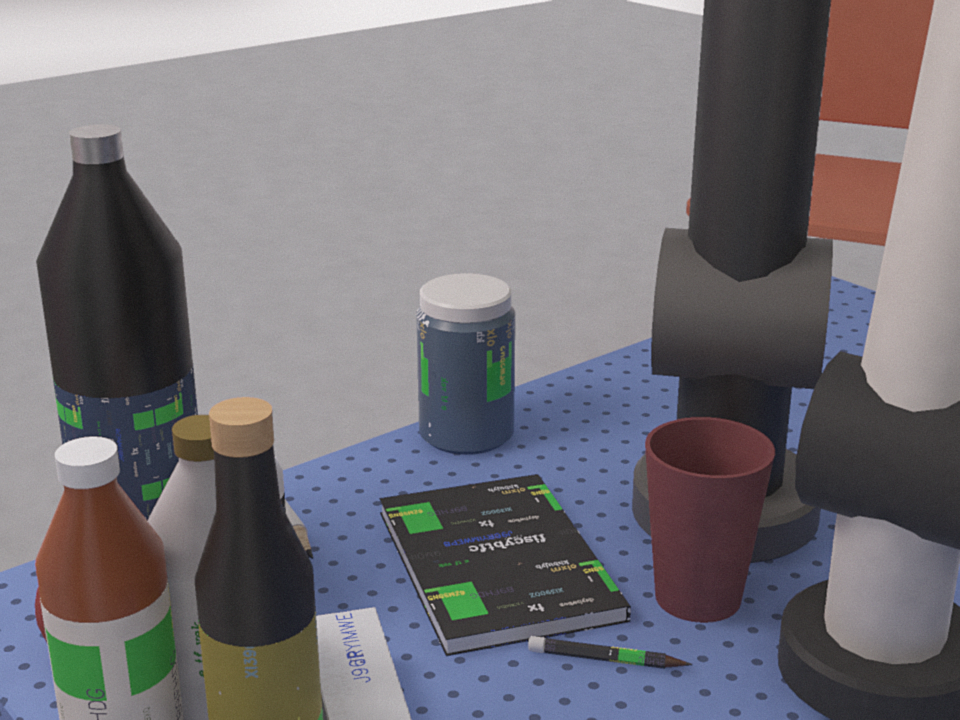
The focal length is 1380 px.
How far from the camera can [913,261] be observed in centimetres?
73.8

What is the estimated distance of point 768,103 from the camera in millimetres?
862

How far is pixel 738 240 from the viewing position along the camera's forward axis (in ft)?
2.938

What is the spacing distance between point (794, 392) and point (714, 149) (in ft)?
1.254

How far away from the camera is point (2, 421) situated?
2.680m

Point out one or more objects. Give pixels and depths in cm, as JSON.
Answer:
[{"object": "jar", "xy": [466, 363], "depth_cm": 106.7}, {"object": "bottle", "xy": [117, 317], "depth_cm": 82.9}]

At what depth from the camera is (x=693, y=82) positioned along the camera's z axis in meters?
5.225

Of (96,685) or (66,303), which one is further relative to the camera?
(66,303)

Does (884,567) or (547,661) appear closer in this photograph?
(884,567)

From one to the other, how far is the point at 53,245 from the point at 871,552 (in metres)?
0.511

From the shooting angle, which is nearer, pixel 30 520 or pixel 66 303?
pixel 66 303

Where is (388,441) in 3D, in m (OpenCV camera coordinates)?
(-0.075, 0.066, 1.128)

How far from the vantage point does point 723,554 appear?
0.871 metres

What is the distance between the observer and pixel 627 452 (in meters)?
1.110

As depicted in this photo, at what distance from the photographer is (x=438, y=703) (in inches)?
32.48

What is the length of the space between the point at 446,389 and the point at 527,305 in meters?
2.143

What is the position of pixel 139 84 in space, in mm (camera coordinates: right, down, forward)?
(-1283, -1038, 5212)

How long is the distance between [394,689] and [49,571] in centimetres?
20.3
